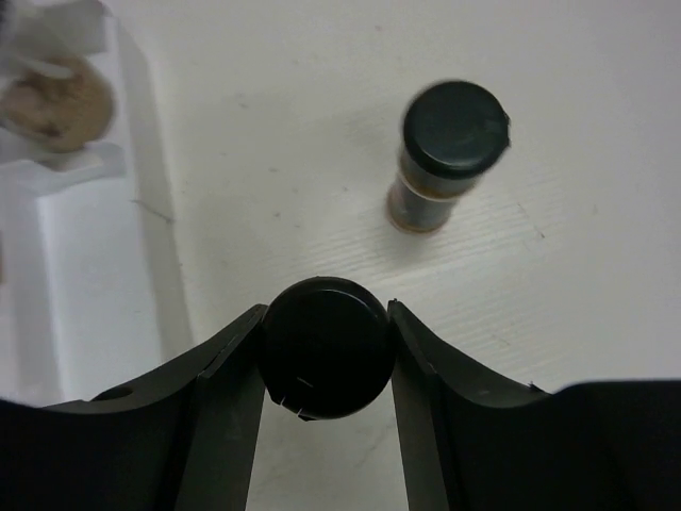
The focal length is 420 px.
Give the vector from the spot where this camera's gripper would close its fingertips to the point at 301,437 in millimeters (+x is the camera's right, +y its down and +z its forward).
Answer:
(-18, 81, 87)

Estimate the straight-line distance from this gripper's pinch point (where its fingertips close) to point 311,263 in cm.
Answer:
10.5

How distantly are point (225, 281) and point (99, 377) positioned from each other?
0.090m

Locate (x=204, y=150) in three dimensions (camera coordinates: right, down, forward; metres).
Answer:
(-0.087, -0.069, 0.265)

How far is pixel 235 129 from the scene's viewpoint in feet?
0.876

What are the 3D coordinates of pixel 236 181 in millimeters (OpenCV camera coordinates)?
(-66, -49, 261)

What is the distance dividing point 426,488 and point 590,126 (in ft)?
0.859

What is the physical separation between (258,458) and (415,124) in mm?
196

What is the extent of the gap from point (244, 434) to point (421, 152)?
0.109m

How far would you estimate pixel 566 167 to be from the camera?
0.258m

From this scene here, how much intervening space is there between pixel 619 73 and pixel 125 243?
1.085 feet

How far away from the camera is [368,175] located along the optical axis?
260 mm

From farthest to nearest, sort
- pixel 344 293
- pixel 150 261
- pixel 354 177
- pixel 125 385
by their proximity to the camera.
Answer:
1. pixel 354 177
2. pixel 150 261
3. pixel 344 293
4. pixel 125 385

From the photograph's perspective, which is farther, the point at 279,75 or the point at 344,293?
the point at 279,75

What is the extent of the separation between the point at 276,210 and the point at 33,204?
0.497 feet

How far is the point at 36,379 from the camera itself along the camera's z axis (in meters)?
0.238

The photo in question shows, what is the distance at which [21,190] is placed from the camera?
9.87 inches

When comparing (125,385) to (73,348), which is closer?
(125,385)

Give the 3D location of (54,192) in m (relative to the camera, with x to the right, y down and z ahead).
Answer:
(-0.179, -0.042, 0.257)

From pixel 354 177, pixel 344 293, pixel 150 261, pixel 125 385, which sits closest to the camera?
pixel 125 385

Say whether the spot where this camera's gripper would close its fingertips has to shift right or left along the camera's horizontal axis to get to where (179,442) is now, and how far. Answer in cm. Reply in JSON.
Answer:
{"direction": "left", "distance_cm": 2.1}

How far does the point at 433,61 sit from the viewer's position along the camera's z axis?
27.2 centimetres

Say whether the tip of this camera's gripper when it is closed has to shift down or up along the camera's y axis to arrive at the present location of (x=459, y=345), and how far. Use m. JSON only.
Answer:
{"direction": "down", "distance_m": 0.031}

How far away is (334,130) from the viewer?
0.265 meters

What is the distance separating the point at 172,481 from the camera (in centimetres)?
6.5

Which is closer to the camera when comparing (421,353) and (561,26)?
(421,353)

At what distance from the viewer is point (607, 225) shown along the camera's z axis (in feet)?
0.825
